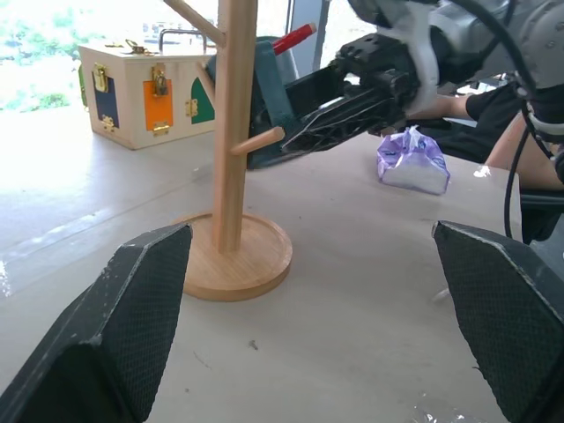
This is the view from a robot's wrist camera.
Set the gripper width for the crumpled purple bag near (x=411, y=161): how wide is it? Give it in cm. Probably around 10 cm.
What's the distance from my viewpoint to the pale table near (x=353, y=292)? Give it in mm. Around 291 mm.
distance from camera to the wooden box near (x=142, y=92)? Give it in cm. That's 48 cm.
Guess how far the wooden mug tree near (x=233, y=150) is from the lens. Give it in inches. It's roughly 10 in from the lens.
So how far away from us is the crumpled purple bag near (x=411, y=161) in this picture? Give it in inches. Roughly 19 in.
